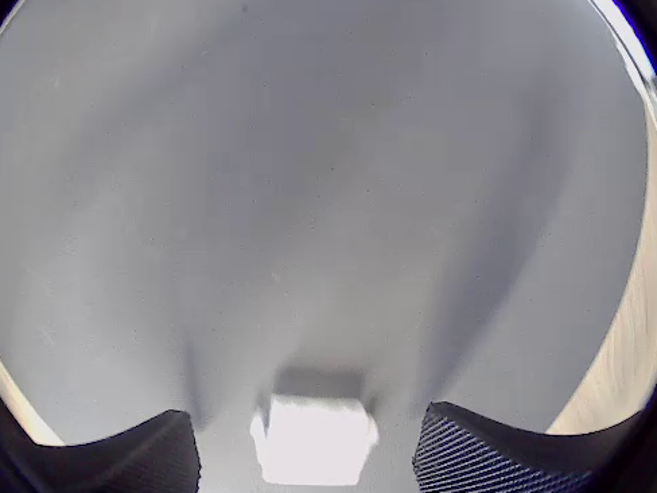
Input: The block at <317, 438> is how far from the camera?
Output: 3.1 inches.
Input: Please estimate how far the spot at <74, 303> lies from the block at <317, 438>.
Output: 2.9 inches.
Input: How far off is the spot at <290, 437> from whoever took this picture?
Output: 3.1 inches.
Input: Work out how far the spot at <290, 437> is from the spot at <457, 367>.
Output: 1.9 inches.
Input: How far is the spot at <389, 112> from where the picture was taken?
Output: 3.5 inches.
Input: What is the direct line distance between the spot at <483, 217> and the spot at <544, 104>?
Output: 2.0 inches.
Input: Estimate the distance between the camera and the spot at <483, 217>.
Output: 3.6 inches.
